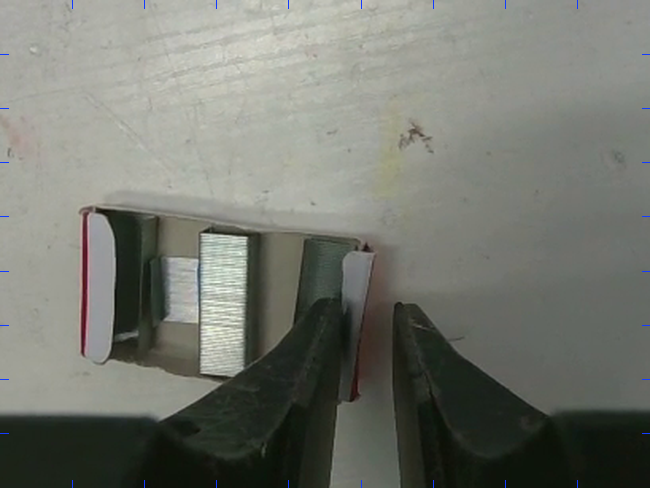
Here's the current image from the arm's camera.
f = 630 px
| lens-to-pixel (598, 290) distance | 14.2 cm |
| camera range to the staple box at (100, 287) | 15.6 cm |
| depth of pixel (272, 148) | 15.1 cm |
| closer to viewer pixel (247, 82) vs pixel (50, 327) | pixel (247, 82) |
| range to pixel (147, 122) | 15.5 cm |
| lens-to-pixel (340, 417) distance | 16.2 cm |
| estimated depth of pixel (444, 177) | 14.4 cm |
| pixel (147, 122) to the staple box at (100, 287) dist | 4.2 cm |
